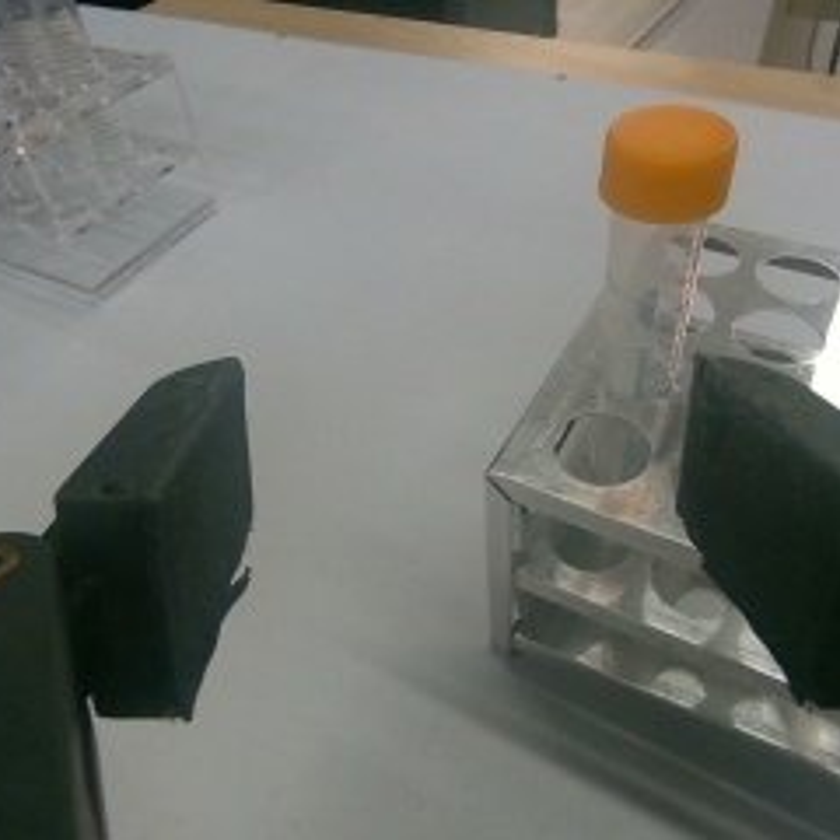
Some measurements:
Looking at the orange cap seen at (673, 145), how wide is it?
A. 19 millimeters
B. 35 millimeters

A. 19 millimeters

